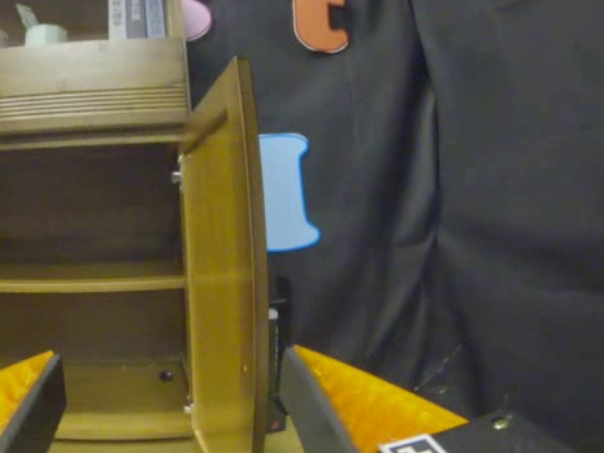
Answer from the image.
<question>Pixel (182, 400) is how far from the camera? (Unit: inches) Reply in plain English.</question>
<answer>In camera coordinates, pixel (182, 400) has a depth of 26.0 in.</answer>
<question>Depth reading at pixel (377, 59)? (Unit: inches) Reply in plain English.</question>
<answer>The camera sees pixel (377, 59) at a depth of 41.9 in.</answer>
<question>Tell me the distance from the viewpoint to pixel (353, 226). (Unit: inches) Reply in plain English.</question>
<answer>In this image, the depth of pixel (353, 226) is roughly 40.3 in.</answer>
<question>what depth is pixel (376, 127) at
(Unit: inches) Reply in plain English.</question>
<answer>Pixel (376, 127) is at a depth of 41.0 in.</answer>
